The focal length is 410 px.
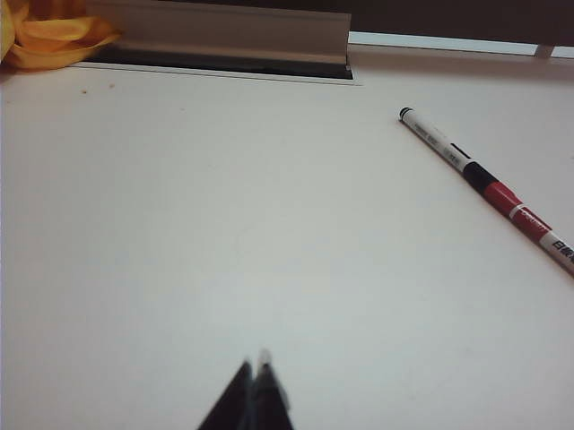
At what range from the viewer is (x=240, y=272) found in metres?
0.28

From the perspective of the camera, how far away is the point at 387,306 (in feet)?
0.86

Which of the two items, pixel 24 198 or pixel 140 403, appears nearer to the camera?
pixel 140 403

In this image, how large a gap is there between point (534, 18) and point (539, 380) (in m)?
0.58

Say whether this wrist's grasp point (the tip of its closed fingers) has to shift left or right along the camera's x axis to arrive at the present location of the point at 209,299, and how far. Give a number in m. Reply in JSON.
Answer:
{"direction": "left", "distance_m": 0.045}

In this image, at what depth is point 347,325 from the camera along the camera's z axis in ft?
0.82

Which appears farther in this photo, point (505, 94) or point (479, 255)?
point (505, 94)

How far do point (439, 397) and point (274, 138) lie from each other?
0.28m

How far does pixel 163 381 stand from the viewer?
216 millimetres

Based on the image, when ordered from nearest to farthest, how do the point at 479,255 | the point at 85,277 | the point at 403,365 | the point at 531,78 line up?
the point at 403,365, the point at 85,277, the point at 479,255, the point at 531,78

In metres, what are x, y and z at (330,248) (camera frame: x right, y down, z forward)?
(0.026, 0.024, 0.299)

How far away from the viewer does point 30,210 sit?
1.022 ft

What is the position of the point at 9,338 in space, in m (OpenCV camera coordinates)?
(-0.161, 0.069, 0.230)

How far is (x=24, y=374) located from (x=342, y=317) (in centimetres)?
17.7

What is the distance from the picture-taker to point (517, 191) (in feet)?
1.21

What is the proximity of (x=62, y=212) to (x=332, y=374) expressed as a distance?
0.23 meters

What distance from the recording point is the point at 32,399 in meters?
0.20

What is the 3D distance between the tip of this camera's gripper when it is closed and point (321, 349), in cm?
14.8

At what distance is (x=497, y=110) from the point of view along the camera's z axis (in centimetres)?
49.3

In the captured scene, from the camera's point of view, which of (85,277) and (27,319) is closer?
(27,319)

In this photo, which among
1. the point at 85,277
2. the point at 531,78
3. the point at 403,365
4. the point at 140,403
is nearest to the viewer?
the point at 140,403

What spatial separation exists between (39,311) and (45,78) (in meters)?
0.36

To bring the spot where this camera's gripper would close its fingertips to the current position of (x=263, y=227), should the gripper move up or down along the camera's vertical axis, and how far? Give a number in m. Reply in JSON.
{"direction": "up", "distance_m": 0.029}

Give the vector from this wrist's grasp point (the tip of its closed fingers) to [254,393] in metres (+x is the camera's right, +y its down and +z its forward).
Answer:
(-0.012, 0.055, 0.118)

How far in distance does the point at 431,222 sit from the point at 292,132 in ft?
0.58

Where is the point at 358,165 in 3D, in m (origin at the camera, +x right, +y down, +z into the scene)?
(0.060, -0.048, 0.385)

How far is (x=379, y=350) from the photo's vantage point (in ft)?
0.78
